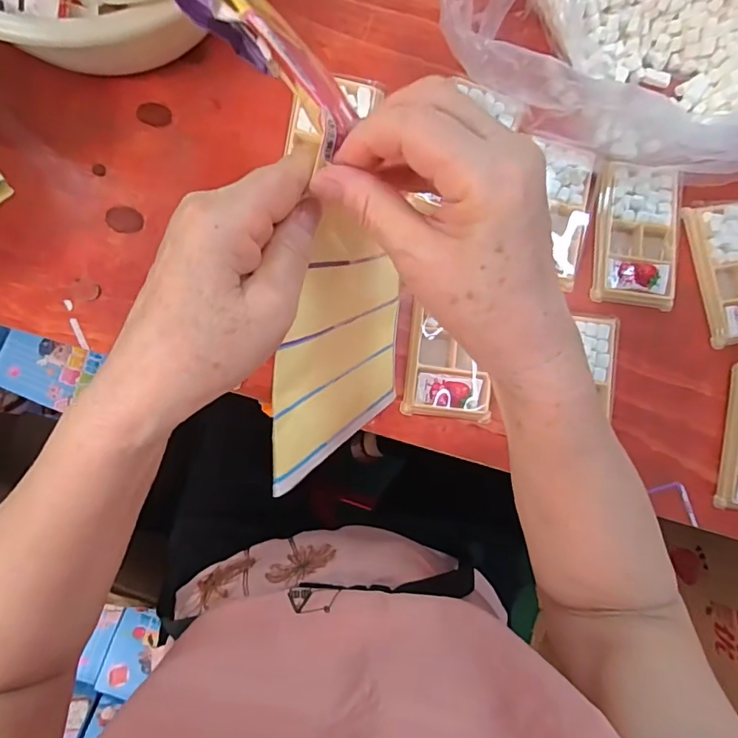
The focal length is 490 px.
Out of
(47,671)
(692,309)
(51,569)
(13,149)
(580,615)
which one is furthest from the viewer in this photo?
(692,309)

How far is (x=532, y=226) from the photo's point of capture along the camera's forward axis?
19.1 cm

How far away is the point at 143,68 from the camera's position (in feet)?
1.390

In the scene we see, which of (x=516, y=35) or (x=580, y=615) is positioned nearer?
(x=580, y=615)

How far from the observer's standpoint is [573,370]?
22.5cm

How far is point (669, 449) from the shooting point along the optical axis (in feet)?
1.474

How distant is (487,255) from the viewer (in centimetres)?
19.4

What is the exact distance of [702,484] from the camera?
0.450 meters

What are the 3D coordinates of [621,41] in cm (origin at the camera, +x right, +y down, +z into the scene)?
(24.0, -31.0, 47.3)

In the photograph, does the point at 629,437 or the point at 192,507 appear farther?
the point at 192,507

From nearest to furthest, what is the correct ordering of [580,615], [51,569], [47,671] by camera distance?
[51,569] < [47,671] < [580,615]

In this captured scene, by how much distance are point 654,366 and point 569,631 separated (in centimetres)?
26.4

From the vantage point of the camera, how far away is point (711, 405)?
459 millimetres

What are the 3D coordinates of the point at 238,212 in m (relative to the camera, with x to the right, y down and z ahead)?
(-0.051, -0.060, 0.190)

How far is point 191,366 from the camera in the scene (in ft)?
0.622

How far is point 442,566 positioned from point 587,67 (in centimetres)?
48.4

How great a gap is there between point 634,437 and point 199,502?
0.486m

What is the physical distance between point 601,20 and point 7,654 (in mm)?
649

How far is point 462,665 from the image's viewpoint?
11.52 inches

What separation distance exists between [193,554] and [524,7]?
665 mm

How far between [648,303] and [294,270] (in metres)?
0.386

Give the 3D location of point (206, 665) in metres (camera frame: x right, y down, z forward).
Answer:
(-0.098, 0.180, 0.288)
